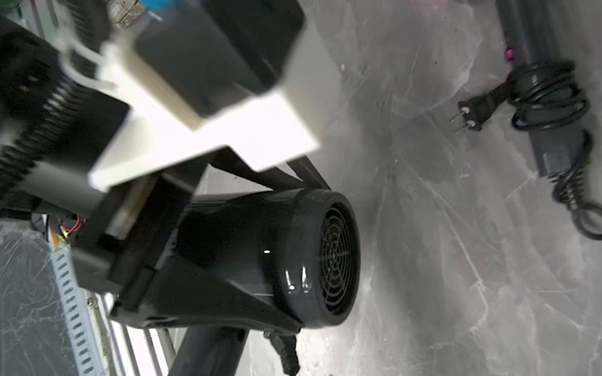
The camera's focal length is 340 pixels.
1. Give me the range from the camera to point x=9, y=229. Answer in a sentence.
Point x=9, y=229 has a depth from the camera of 50 cm.
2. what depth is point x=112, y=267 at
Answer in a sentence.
Point x=112, y=267 appears at a camera distance of 13 cm.
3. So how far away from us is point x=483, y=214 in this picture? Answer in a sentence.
In camera coordinates, point x=483, y=214 has a depth of 30 cm.
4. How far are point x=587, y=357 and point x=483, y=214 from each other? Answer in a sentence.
The vector from point x=587, y=357 to point x=483, y=214 has a length of 13 cm.
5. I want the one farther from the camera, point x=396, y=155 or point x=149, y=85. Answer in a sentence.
Depth comparison of point x=396, y=155 and point x=149, y=85: the farther is point x=396, y=155.
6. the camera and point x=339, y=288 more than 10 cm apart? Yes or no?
yes
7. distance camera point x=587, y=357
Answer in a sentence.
The estimated depth of point x=587, y=357 from the camera is 26 cm.
